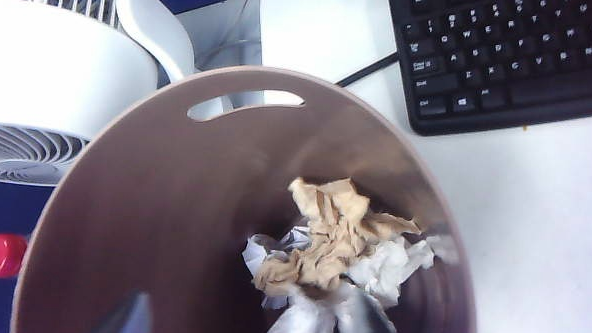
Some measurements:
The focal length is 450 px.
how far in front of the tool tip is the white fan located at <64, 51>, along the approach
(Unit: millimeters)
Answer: 251 millimeters
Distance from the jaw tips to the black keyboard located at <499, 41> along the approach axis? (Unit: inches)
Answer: 12.3 inches
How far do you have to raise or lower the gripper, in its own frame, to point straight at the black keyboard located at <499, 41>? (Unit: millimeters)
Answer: Down 57 millimeters
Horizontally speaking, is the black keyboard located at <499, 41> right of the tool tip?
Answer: Yes
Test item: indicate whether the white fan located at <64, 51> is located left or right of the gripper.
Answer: Left
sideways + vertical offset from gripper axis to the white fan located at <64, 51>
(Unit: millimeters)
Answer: Left 161 millimeters and down 44 millimeters
